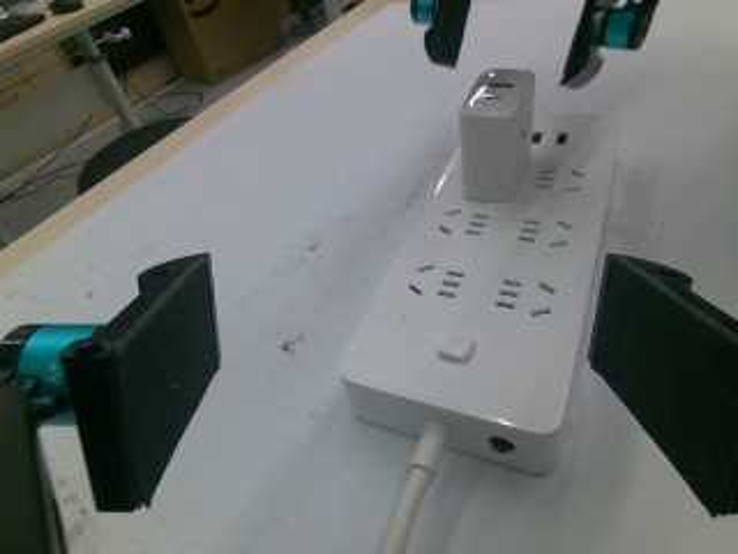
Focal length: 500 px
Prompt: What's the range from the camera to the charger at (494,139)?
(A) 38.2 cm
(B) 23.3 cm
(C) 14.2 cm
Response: B

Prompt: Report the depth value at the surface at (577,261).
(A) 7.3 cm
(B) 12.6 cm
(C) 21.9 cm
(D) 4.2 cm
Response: C

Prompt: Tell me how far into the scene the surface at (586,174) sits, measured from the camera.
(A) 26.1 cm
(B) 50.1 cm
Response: A

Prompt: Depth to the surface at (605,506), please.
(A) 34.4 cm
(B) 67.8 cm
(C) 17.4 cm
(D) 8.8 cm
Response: C

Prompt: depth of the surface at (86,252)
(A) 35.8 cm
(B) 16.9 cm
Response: A

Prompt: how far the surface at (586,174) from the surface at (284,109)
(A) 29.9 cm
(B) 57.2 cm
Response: A

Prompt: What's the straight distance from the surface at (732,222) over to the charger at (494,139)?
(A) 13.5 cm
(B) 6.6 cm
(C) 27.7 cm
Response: A

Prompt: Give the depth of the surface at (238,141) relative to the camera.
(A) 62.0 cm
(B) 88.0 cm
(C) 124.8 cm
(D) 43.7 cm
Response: D

